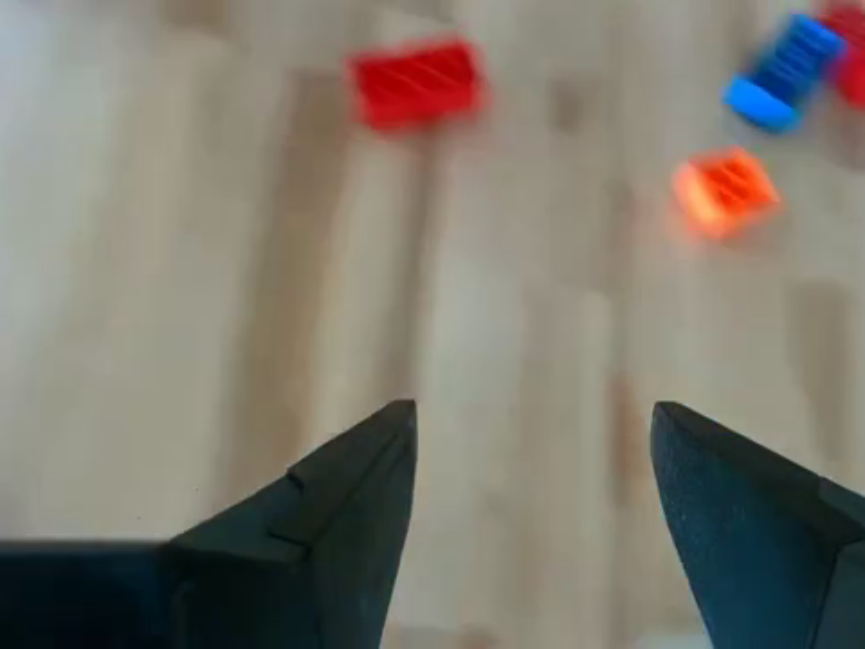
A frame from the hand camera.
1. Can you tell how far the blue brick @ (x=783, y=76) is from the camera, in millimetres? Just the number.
314
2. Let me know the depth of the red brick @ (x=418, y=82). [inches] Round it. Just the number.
12
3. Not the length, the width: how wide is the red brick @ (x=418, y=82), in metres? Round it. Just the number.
0.04
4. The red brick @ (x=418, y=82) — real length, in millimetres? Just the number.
62
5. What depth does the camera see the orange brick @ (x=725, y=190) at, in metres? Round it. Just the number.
0.29
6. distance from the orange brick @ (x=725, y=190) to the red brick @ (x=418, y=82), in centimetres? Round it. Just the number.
16
